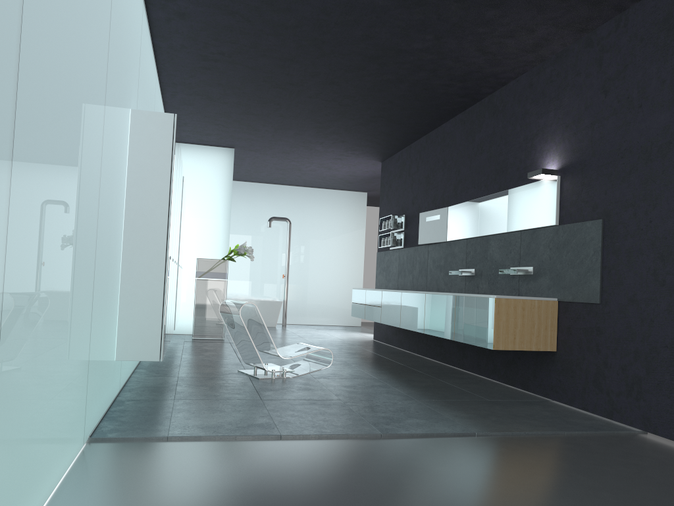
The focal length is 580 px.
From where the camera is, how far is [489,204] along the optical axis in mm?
7682

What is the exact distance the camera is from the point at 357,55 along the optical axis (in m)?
6.77

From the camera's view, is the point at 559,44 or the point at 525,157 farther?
the point at 525,157

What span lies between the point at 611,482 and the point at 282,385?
11.6 ft

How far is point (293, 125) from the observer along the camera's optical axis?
390 inches

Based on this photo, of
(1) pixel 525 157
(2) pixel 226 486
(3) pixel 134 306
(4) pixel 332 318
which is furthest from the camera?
(4) pixel 332 318

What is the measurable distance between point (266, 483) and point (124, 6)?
3.60m

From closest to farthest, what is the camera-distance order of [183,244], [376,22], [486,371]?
[376,22], [486,371], [183,244]

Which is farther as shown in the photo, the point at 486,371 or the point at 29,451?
the point at 486,371

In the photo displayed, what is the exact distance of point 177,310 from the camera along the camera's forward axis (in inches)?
356

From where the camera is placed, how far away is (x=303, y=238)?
52.4ft

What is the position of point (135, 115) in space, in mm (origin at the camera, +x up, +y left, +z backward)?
(1327, 1785, -5162)

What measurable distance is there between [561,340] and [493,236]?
191 cm

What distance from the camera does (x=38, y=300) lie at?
8.08ft

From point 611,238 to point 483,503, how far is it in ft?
10.8

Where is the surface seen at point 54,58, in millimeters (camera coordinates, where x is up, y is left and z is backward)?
(886, 1208, -2495)

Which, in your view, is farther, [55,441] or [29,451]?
[55,441]

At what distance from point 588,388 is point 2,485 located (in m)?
5.07

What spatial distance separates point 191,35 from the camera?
645cm

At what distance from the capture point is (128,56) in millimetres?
4840

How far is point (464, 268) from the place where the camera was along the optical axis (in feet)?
27.3

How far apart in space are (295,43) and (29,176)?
4847 millimetres

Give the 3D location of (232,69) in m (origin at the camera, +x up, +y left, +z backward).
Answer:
(2.50, 1.34, -7.43)
